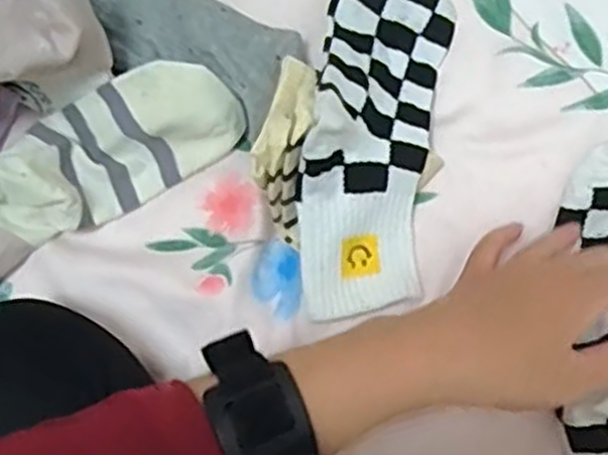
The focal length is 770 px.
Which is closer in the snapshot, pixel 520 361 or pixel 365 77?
pixel 520 361

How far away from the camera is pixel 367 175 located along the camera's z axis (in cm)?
43.6

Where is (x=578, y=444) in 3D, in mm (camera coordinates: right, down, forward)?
(147, 116, 408)

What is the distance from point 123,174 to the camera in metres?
0.470

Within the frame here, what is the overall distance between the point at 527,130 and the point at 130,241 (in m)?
0.250

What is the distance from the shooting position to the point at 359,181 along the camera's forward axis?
0.436 m

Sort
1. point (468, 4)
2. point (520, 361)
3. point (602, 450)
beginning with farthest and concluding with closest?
1. point (468, 4)
2. point (602, 450)
3. point (520, 361)

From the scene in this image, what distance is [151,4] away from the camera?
483mm

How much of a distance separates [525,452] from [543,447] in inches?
0.41

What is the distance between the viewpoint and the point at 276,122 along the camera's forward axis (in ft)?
1.355

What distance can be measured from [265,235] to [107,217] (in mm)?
94

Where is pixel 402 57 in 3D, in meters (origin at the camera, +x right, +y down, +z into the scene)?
(0.062, -0.105, 0.474)

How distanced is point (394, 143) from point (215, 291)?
13.2cm

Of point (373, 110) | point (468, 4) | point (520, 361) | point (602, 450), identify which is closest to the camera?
point (520, 361)

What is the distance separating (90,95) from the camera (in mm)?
458

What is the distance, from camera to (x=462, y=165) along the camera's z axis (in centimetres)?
46.8

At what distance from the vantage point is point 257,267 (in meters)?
0.455

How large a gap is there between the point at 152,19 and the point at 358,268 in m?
0.197

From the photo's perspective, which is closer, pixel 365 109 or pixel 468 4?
pixel 365 109

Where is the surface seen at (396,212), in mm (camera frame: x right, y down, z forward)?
(55, -9, 451)

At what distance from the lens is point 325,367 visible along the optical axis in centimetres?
32.2

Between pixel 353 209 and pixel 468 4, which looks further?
pixel 468 4

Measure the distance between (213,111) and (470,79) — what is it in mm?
161
